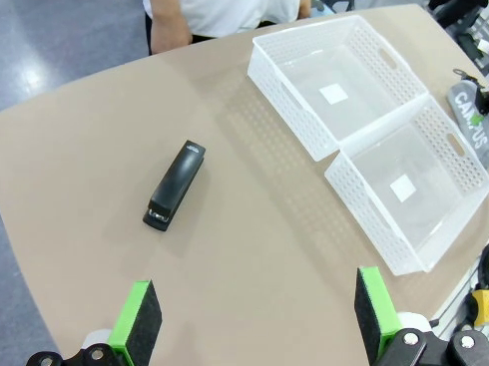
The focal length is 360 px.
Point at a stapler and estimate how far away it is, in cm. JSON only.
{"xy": [176, 185], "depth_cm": 42.0}
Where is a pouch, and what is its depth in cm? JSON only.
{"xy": [470, 114], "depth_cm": 66.2}
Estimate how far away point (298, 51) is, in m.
0.624
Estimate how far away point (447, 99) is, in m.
0.727
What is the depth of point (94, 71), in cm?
163.7
